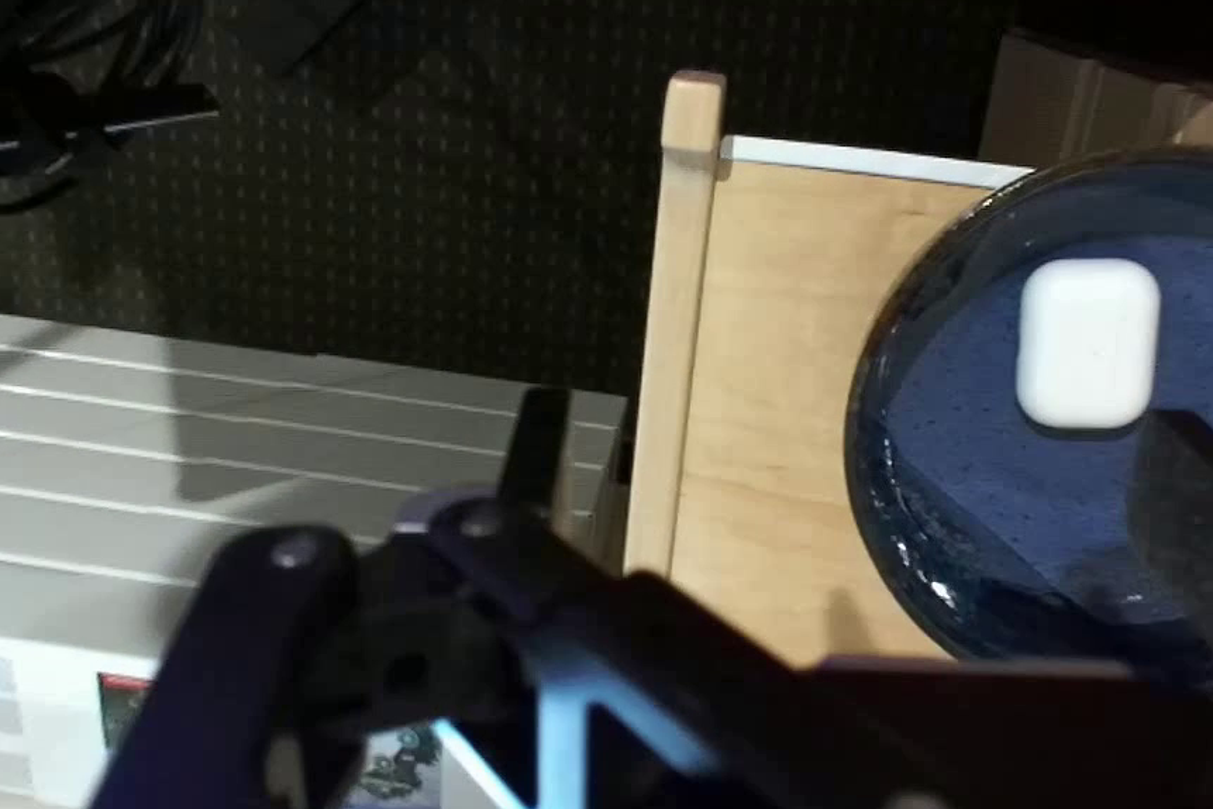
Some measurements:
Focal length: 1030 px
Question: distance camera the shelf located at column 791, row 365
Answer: ~15.6 in

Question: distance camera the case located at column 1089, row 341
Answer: ~14.1 in

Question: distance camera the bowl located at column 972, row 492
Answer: ~15.3 in

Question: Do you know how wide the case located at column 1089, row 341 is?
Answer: ~1.9 in

